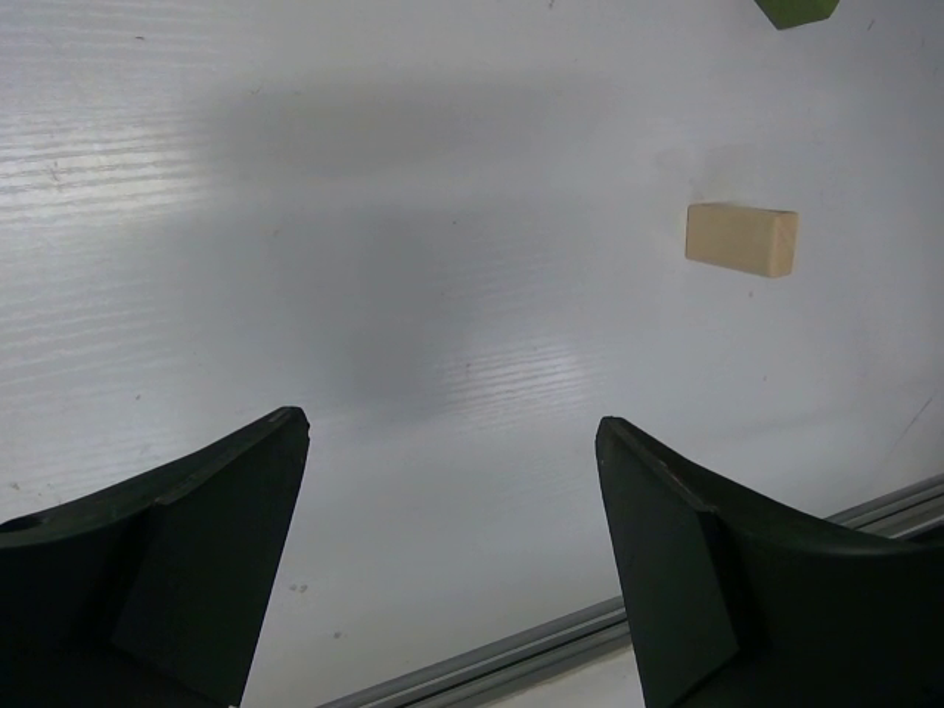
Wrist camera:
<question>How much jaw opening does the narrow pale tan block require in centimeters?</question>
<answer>about 3.0 cm</answer>
